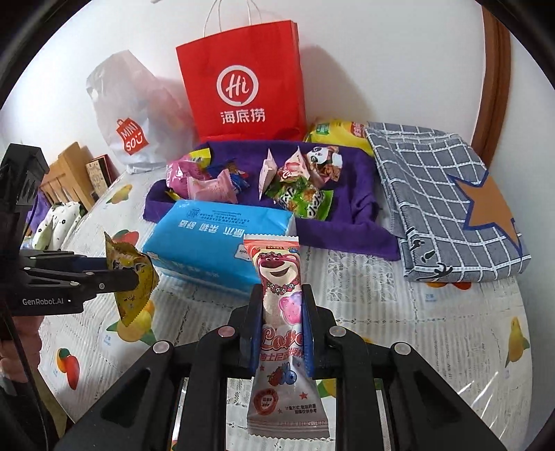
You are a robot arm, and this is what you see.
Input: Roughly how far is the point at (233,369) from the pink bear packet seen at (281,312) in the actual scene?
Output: 4.1cm
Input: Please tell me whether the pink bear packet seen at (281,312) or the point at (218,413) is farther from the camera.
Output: the pink bear packet seen at (281,312)
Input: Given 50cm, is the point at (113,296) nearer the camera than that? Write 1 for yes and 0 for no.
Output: 1
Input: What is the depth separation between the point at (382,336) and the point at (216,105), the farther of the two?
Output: 17.6cm
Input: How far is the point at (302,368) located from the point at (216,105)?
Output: 43.7cm
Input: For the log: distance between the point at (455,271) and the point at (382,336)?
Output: 11.2cm
